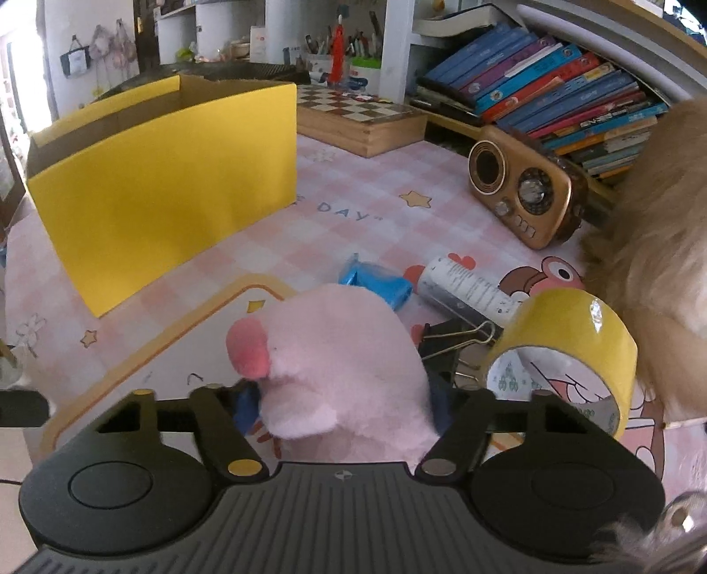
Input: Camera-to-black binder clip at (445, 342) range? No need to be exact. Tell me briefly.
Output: The black binder clip at (445, 342) sits about 0.19 metres away.
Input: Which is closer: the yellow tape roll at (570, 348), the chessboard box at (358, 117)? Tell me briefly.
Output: The yellow tape roll, by the look of it.
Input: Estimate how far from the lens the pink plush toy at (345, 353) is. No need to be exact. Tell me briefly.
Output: Somewhere near 0.10 metres.
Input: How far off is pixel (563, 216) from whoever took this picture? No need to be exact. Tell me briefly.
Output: Approximately 0.24 metres.
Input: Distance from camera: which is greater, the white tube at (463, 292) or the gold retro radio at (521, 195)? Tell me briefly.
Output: That's the gold retro radio.
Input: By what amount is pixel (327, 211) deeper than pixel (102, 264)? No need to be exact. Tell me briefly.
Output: by 0.12 metres
